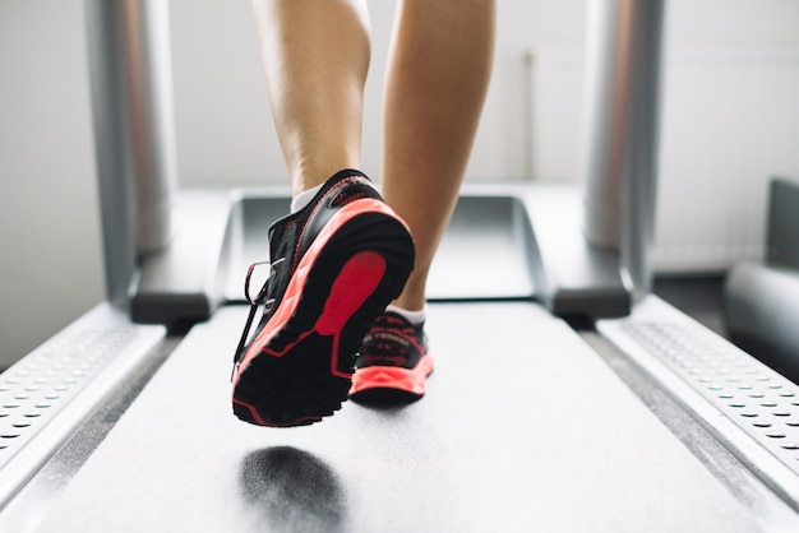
Give me the range from the camera to the black and red sneaker at pixel (319,302). (Unit: mm) Format: JSON

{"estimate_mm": 1035}

